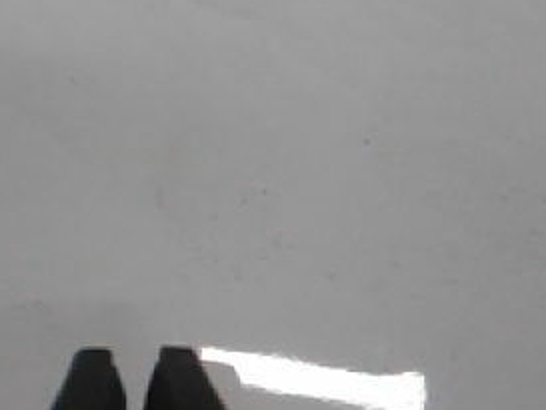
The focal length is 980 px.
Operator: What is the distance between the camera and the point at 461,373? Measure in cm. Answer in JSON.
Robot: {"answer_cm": 15.5}
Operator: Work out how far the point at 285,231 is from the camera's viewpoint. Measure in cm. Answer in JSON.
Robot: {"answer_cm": 15.3}
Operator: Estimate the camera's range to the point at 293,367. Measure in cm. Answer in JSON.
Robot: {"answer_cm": 15.0}
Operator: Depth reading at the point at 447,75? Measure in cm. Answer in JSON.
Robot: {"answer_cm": 15.8}
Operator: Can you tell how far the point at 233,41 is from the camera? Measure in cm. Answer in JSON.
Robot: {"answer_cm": 15.5}
